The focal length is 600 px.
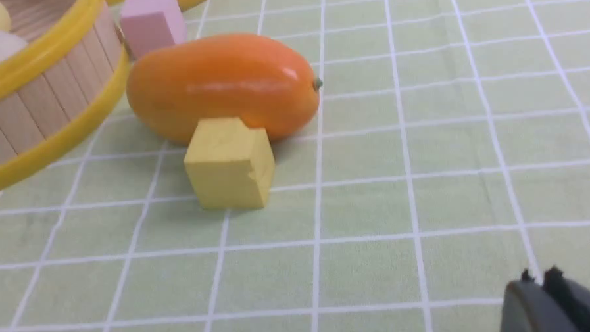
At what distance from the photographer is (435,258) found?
0.281 m

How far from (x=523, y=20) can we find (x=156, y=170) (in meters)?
0.263

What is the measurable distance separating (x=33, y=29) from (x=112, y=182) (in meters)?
0.175

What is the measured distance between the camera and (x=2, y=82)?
13.57 inches

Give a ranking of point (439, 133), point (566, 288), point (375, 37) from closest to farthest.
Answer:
point (566, 288), point (439, 133), point (375, 37)

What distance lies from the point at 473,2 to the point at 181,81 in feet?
0.746

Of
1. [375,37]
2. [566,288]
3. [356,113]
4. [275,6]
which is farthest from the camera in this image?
[275,6]

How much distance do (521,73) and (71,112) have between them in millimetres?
284

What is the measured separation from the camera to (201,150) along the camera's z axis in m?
0.315

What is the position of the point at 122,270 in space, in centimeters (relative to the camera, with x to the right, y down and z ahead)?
(-8.9, 5.4, 31.0)

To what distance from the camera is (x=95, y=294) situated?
0.987ft

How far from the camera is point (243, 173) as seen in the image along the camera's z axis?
12.24 inches

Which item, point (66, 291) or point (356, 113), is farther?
point (356, 113)

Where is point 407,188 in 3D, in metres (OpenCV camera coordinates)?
(0.060, 0.012, 0.316)

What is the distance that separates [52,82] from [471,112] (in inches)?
9.95

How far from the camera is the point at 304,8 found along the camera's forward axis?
474mm

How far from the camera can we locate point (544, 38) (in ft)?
1.277

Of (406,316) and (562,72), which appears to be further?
(562,72)

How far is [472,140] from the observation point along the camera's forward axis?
0.333 meters

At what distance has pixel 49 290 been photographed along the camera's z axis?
30.8cm

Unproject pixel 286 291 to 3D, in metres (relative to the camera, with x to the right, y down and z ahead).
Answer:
(-0.004, 0.060, 0.282)

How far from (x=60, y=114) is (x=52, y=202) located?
0.059 meters

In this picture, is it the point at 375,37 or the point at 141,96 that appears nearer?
the point at 141,96
